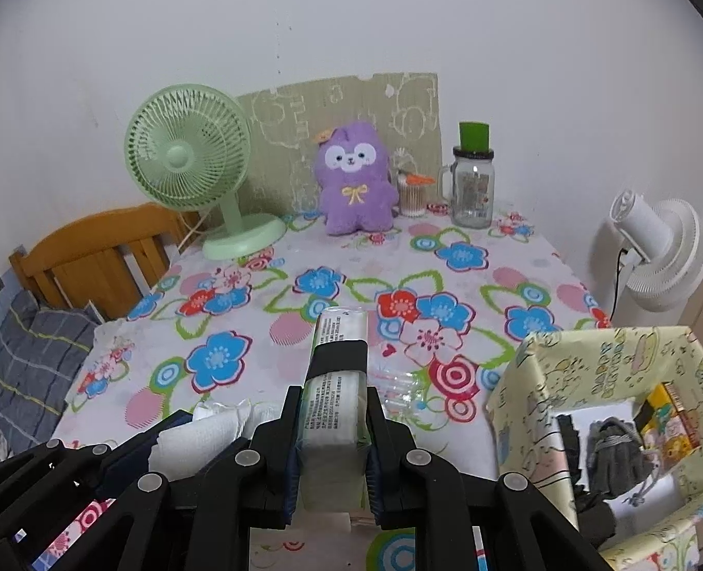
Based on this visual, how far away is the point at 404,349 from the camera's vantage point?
31.6cm

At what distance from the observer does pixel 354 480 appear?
8.4 cm

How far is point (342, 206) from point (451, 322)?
0.29 meters

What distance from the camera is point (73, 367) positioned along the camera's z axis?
0.60m

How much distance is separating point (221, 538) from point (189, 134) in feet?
1.57

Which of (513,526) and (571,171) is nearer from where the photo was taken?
(513,526)

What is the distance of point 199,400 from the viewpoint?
0.936 feet

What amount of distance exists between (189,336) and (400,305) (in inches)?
10.62

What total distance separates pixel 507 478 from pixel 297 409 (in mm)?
69

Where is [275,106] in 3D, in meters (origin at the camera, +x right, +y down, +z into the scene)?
(-0.145, -0.366, 0.558)

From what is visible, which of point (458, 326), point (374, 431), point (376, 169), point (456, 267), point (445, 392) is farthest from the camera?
point (376, 169)

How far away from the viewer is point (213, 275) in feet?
1.64

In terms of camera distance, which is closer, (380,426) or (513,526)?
(513,526)

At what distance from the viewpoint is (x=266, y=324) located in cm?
37.5

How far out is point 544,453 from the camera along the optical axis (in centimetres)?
12.4

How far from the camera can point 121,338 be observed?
0.38 metres

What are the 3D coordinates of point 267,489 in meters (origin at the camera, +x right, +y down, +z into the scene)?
(-0.020, 0.050, 0.065)

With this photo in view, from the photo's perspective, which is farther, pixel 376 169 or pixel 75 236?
pixel 75 236

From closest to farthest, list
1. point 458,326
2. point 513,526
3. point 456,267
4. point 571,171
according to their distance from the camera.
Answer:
1. point 513,526
2. point 458,326
3. point 456,267
4. point 571,171

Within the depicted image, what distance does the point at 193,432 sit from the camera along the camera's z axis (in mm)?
100

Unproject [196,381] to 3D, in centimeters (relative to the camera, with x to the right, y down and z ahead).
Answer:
(-17.0, 10.3, 30.8)

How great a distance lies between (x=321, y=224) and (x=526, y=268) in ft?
1.25

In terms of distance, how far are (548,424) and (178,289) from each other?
530mm
